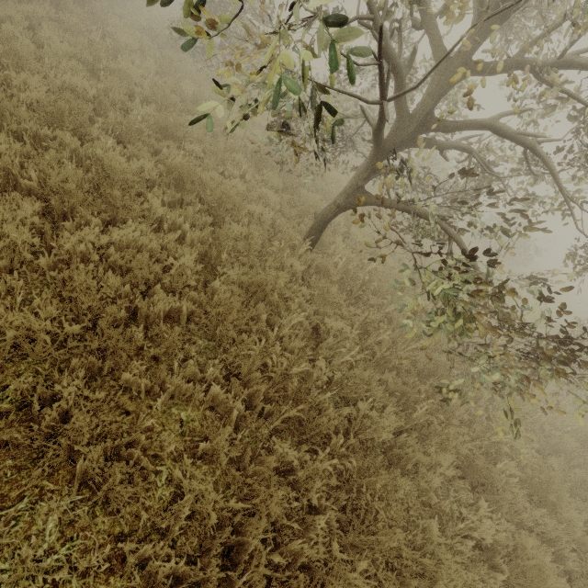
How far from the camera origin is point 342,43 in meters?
1.39

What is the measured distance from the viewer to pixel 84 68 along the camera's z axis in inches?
249

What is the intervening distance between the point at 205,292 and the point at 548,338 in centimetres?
441

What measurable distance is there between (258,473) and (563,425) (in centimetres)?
728

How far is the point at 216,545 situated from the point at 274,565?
698mm

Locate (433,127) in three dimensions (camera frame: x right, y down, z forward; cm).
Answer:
(143, -172, 303)

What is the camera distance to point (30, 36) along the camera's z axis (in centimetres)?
628

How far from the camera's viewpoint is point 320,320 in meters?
4.88

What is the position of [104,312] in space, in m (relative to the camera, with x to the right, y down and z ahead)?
(-1.98, 0.20, 3.06)

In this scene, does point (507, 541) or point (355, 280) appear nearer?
point (507, 541)

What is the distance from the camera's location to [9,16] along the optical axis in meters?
6.41

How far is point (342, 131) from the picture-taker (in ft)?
21.8

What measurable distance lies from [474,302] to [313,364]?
2.45 m

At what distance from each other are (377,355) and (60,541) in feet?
12.7

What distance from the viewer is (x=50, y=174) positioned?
147 inches

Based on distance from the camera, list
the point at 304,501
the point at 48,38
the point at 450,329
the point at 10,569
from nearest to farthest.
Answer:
the point at 10,569 → the point at 304,501 → the point at 450,329 → the point at 48,38

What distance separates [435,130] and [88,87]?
637 cm

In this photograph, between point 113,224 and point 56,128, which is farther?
point 56,128

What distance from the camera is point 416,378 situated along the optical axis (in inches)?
194

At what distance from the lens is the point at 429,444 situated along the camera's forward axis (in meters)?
3.99

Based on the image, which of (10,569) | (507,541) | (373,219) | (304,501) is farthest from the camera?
(373,219)

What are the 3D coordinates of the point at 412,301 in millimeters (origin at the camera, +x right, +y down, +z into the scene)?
(1710, 113, 4258)

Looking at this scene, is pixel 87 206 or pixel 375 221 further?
pixel 375 221
